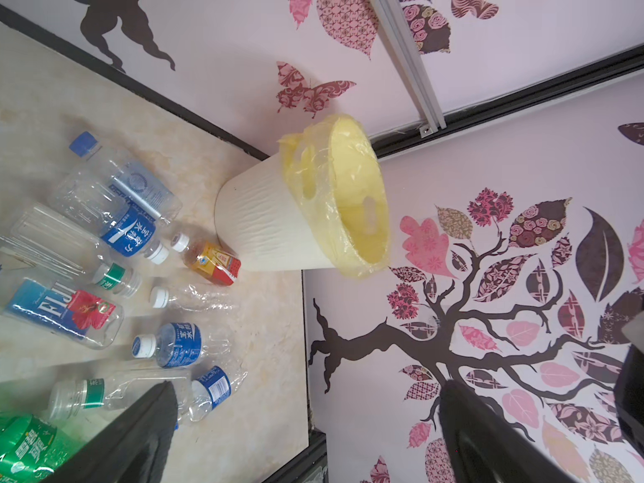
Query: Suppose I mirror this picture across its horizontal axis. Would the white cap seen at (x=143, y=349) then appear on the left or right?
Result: Left
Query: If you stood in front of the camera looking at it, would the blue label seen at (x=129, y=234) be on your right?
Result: Yes
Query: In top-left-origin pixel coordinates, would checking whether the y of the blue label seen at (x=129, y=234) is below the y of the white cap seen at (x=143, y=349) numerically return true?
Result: Yes
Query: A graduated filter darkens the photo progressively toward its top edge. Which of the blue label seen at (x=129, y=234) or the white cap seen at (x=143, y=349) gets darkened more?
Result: The blue label
